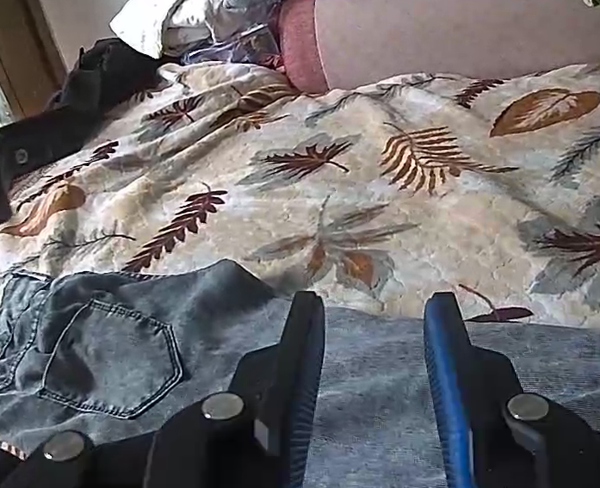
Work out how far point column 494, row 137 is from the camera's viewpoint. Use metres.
0.592 metres from the camera.
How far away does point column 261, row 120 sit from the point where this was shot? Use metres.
The camera is 0.834 metres from point column 261, row 120.
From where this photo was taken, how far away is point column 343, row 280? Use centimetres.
48.0 centimetres.
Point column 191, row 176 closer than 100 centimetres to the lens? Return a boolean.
True
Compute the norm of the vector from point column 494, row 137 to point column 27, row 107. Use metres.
Somewhere around 1.340 metres.
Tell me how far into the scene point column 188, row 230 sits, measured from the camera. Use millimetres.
The depth is 624 millimetres.
